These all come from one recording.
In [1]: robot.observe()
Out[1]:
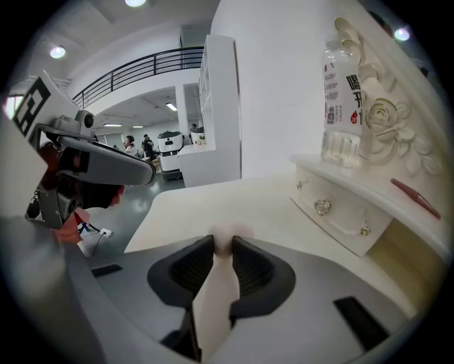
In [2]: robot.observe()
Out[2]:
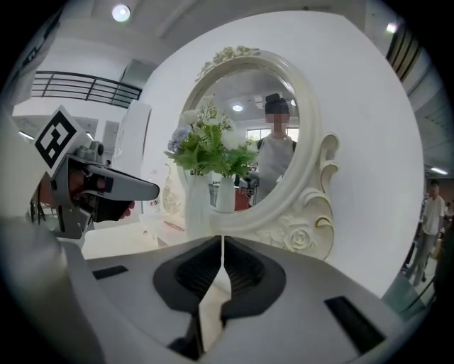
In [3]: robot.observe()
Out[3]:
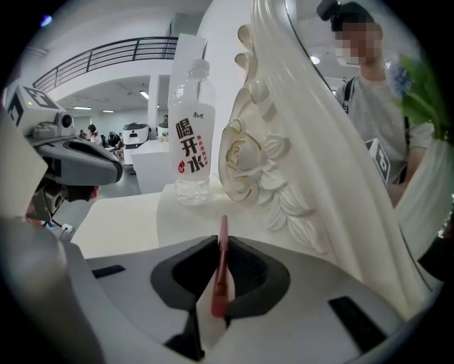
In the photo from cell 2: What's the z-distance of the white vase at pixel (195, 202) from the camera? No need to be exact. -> Estimated at 26 cm.
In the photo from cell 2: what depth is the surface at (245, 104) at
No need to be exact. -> About 31 cm from the camera.
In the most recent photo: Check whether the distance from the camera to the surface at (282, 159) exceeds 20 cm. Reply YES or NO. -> NO.
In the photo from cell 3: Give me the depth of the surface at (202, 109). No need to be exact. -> The camera is 12 cm from the surface at (202, 109).
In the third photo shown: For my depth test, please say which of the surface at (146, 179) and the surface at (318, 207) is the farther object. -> My answer is the surface at (146, 179).
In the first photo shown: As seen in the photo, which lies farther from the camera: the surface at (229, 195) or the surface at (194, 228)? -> The surface at (229, 195) is farther.
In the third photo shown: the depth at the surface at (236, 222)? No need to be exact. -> 16 cm or so.
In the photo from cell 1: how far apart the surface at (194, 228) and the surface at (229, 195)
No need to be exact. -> 10 cm or so.
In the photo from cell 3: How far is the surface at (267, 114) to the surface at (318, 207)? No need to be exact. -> Approximately 11 cm.
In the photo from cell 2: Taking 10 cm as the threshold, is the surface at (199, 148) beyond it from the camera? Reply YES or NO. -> YES.
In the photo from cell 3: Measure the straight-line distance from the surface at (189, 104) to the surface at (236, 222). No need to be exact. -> I'd say 18 cm.
